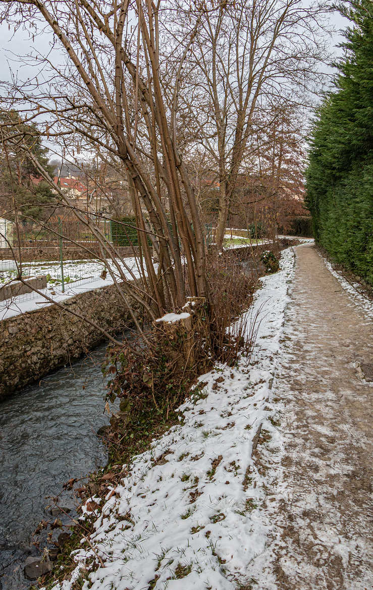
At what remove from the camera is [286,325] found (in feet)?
19.4

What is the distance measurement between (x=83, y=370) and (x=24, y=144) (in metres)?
4.30

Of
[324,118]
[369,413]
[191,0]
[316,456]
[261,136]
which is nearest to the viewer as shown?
[316,456]

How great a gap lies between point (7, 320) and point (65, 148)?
3.53 m

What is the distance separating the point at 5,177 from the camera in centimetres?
374

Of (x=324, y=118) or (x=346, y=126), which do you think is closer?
(x=346, y=126)

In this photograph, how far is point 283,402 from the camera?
3.48 m

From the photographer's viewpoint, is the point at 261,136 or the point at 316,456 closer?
the point at 316,456

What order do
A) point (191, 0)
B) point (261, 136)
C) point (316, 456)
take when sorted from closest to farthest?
1. point (316, 456)
2. point (191, 0)
3. point (261, 136)

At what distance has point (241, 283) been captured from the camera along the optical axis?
6.84 meters

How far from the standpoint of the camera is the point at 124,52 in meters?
3.76

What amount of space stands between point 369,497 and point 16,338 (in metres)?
5.57

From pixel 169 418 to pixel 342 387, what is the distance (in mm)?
1867

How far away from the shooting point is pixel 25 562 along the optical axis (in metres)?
2.83

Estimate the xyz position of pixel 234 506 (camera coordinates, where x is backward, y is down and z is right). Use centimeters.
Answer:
(-226, 137, 31)

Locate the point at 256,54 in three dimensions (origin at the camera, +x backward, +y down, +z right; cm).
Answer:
(-1062, -731, 213)

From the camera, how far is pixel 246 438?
115 inches

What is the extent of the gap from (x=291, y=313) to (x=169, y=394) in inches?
138

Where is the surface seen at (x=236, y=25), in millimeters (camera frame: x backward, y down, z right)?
(-10141, -7819, 1463)

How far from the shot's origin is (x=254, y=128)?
35.0 feet

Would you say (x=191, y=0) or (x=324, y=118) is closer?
(x=191, y=0)

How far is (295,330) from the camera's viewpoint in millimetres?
5609

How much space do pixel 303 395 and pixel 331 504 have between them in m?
1.42
